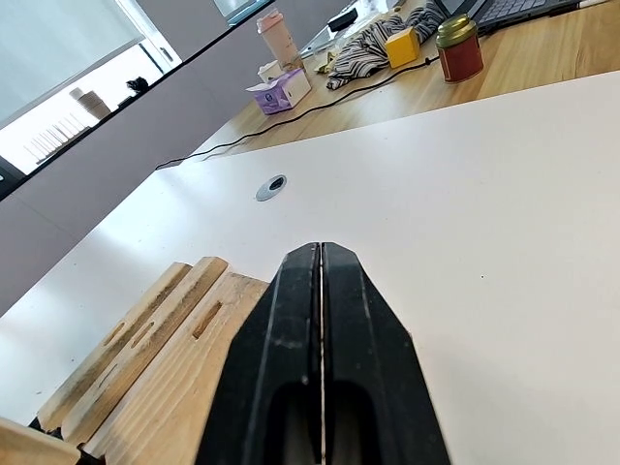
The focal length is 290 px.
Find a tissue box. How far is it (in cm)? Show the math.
Pixel: (276, 96)
Edge pixels: (257, 103), (308, 82)
Apparent span = √((308 − 257)² + (103 − 82)²) = 55 px
True span ≈ 15.1 cm
Distance from the camera = focal length × true span / apparent span = 290 × 15.1 / 55 = 79.6 cm
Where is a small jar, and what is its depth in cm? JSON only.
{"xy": [457, 33], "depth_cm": 39.7}
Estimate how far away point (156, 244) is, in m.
0.567
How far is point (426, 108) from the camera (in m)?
0.422
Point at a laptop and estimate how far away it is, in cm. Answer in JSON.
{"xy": [491, 15], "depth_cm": 50.0}
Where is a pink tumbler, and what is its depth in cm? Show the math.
Pixel: (272, 28)
Edge pixels: (269, 47), (291, 38)
Apparent span = √((291 − 269)² + (47 − 38)²) = 24 px
True span ≈ 7.8 cm
Distance from the camera = focal length × true span / apparent span = 290 × 7.8 / 24 = 94.2 cm
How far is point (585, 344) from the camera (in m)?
0.151
